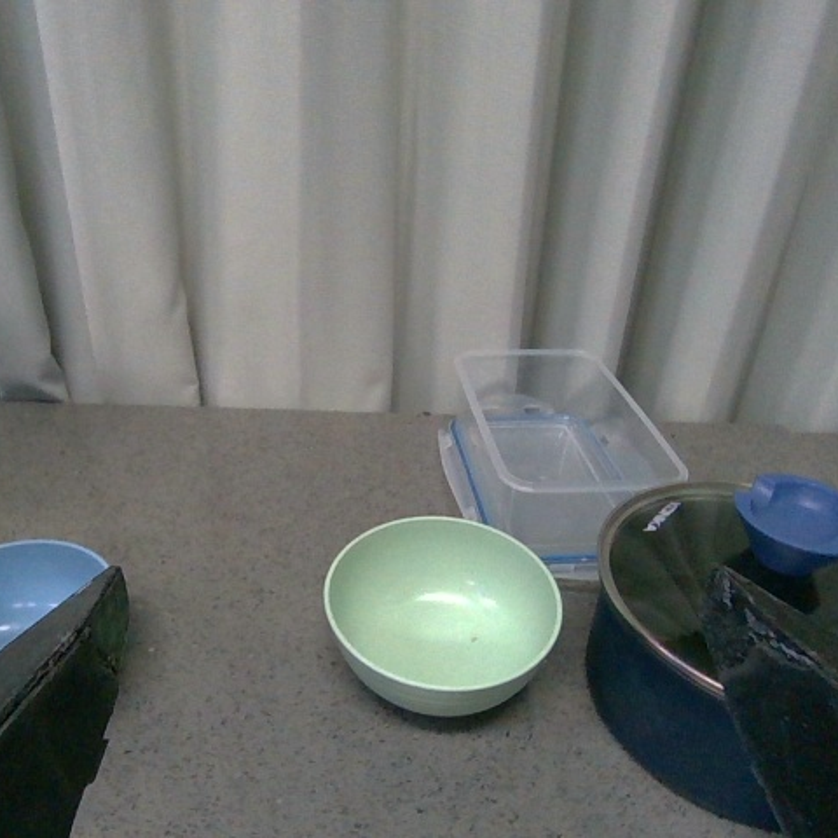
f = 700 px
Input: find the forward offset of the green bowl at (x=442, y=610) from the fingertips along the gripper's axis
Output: 24.9 cm ahead.
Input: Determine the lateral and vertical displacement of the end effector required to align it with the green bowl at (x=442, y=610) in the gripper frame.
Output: It's 5.3 cm right and 25.2 cm down in the gripper's frame.
